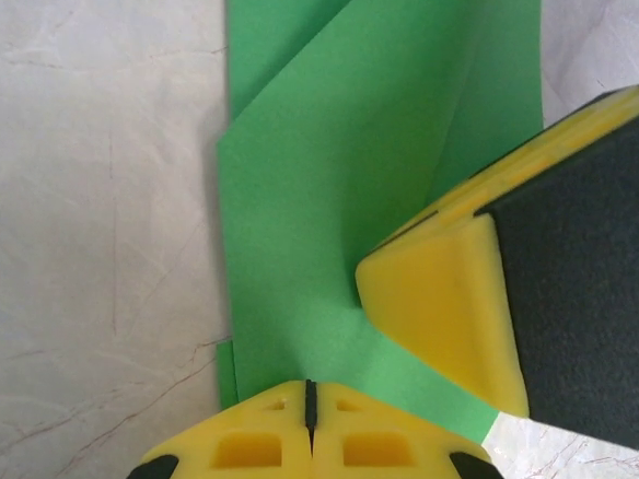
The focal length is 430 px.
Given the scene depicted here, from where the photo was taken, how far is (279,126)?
0.291 feet

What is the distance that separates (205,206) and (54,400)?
0.042 metres

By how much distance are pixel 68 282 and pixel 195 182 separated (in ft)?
0.092

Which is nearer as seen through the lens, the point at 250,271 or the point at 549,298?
the point at 549,298

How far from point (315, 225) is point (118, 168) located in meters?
0.041

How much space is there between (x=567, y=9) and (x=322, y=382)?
137 millimetres

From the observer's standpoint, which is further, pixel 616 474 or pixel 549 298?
pixel 616 474

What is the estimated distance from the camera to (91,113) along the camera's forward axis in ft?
0.235

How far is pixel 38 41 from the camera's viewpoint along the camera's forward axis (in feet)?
0.221

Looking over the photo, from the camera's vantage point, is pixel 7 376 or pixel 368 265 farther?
pixel 368 265

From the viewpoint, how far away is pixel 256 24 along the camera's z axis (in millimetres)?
86

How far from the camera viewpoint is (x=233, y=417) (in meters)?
0.074

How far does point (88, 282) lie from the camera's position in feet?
0.238

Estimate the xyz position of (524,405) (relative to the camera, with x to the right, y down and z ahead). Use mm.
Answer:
(33, 27, 69)

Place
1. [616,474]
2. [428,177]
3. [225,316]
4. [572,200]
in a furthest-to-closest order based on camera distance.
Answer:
[616,474] > [428,177] > [225,316] > [572,200]

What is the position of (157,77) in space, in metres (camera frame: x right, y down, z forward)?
(-0.029, -0.029, 0.077)

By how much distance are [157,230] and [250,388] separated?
0.123 ft

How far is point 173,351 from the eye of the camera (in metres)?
0.080

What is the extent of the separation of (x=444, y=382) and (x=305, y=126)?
0.077 metres

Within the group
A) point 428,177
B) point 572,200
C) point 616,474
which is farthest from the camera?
point 616,474

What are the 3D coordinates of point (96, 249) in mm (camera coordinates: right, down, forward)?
(-39, 2, 73)

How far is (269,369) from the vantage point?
0.090 meters

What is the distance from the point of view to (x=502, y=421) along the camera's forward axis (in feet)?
0.430
